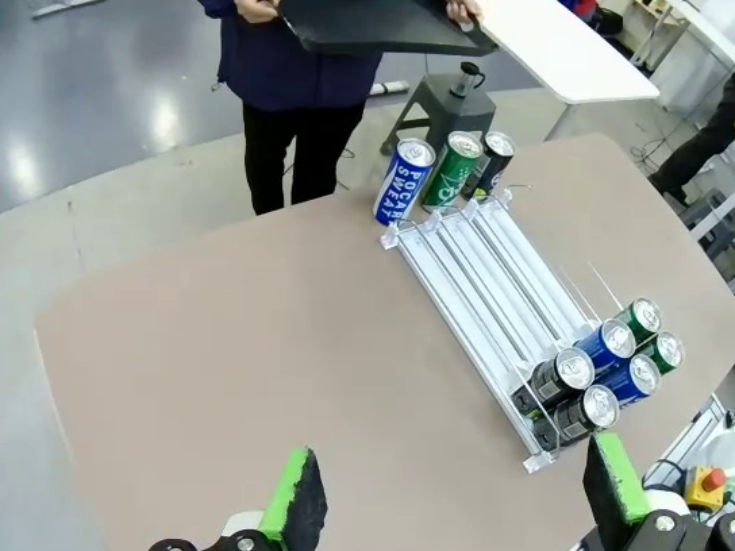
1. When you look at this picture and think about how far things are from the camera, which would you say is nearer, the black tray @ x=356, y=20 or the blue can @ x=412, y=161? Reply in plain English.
That would be the blue can.
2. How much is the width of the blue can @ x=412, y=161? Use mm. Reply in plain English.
Something like 49 mm.
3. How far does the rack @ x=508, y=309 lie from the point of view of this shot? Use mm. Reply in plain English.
About 696 mm.
